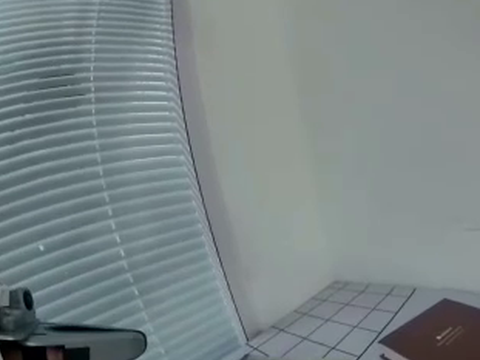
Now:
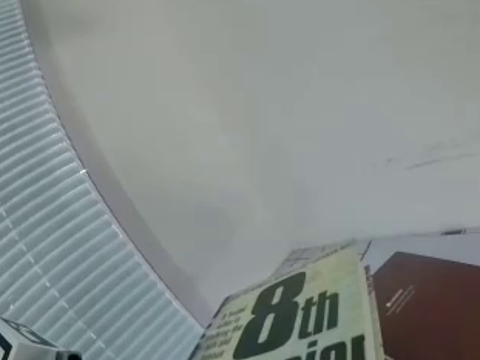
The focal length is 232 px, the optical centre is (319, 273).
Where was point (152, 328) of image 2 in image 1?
[193, 307]
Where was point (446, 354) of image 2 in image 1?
out of view
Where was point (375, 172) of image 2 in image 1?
[436, 227]
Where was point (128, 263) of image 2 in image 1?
[194, 240]
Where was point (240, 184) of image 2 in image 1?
[309, 207]
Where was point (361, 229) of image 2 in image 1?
[409, 275]
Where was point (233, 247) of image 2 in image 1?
[289, 260]
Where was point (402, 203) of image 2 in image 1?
[453, 259]
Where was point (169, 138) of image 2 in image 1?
[264, 146]
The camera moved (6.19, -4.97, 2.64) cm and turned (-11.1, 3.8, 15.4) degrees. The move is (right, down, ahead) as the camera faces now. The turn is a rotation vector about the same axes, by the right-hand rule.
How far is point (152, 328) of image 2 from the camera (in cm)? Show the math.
In image 1: (193, 307)
Lens distortion: too large to triangulate
Depth ~ 37.0 cm
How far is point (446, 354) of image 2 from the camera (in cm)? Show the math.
In image 1: out of view, so can't triangulate
Depth ~ 19.1 cm
